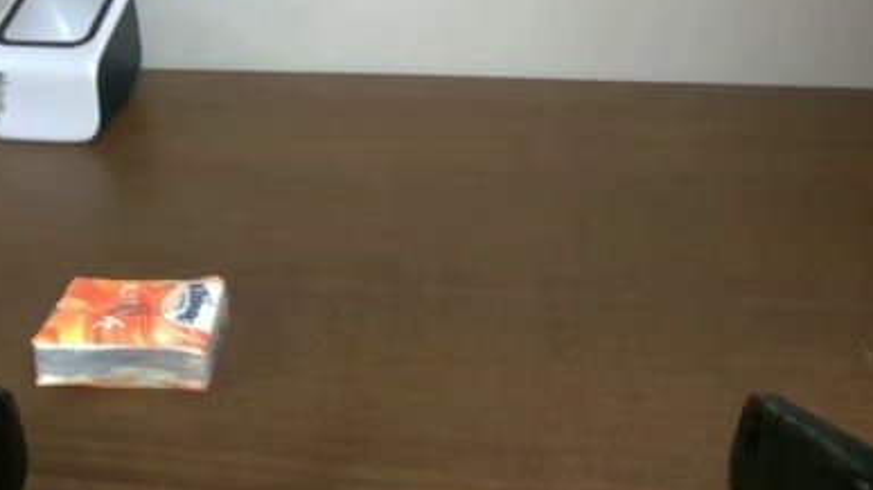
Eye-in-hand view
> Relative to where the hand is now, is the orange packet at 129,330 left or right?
left
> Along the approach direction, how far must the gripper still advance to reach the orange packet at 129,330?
0.18 meters
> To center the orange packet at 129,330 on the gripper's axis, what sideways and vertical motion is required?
0.11 meters to the left, 0.12 meters down
